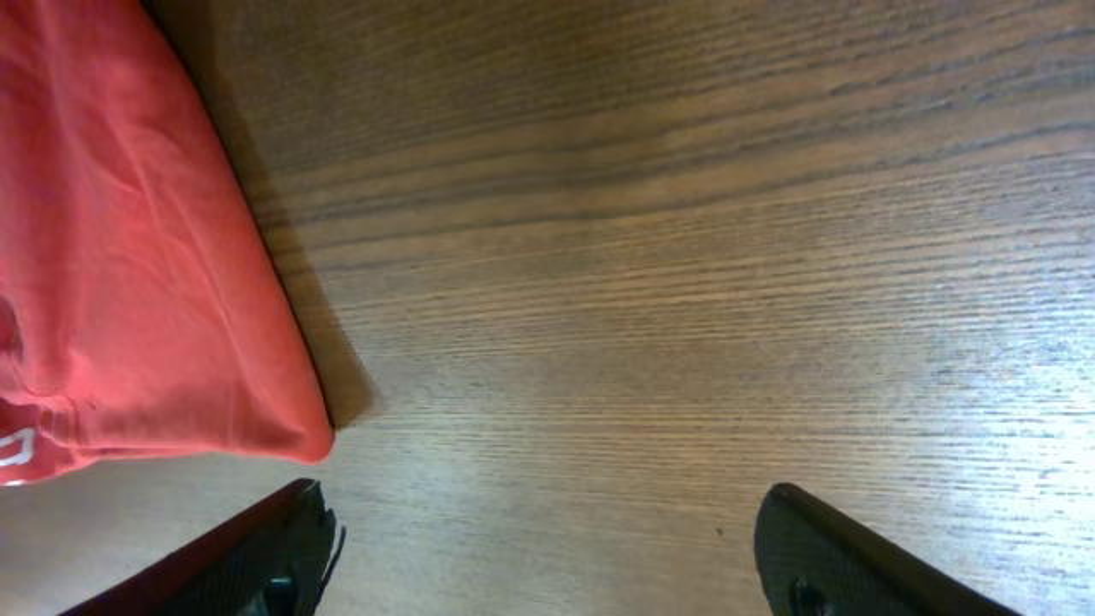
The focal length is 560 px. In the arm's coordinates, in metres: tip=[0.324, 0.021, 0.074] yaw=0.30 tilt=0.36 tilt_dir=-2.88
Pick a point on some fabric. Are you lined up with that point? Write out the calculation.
Fabric: pixel (158, 367)
Going straight down, the gripper lands at: (642, 317)
Gap right in the image: about -0.212 m
Gap up in the image: about -0.056 m
Image right, in the arm's axes = (cos(yaw), sin(yaw)) = (cos(0.30), sin(0.30)) = (0.955, 0.296)
Image up, in the arm's axes = (-sin(yaw), cos(yaw)) = (-0.296, 0.955)
Move = gap right * image right + gap up * image up = -0.212 * (0.955, 0.296) + (-0.056) * (-0.296, 0.955) = (-0.186, -0.116) m
Goal = tip + move = (0.324, 0.021) + (-0.186, -0.116) = (0.138, -0.095) m
Distance to move = sqrt((-0.186)^2 + (-0.116)^2) = 0.219 m
Lined up (within 0.02 m)? 0.219 >= 0.02, so no
